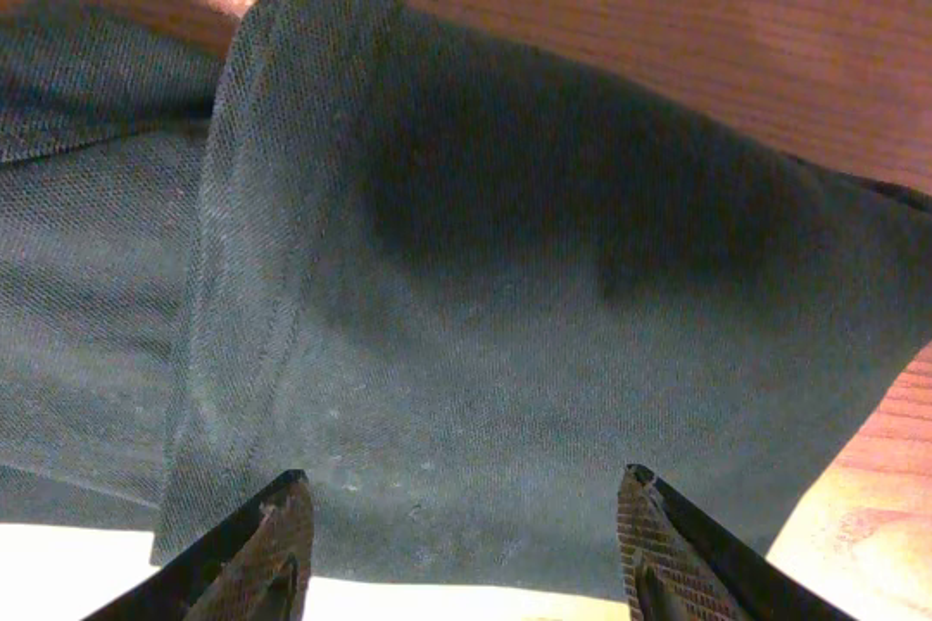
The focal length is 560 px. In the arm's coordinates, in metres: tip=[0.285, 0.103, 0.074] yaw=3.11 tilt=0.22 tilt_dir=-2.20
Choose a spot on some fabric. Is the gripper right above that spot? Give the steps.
Fabric: pixel (444, 282)
Spot straight below the gripper: (431, 364)
Gap right in the picture ≈ 0.003 m
Gap up in the picture ≈ 0.026 m
Picture right, in the arm's axes = (cos(yaw), sin(yaw)) = (cos(3.11), sin(3.11)) = (-1.000, 0.032)
Picture up, in the arm's axes = (-sin(yaw), cos(yaw)) = (-0.032, -1.000)
Move = gap right · picture right + gap up · picture up = 0.003 · (-1.000, 0.032) + 0.026 · (-0.032, -1.000) = (-0.004, -0.026) m
Goal = tip + move = (0.285, 0.103) + (-0.004, -0.026) = (0.281, 0.077) m
Length of the move = √((-0.004)² + (-0.026)²) = 0.026 m
Lined up (within 0.02 m)? 0.026 ≥ 0.02, so no
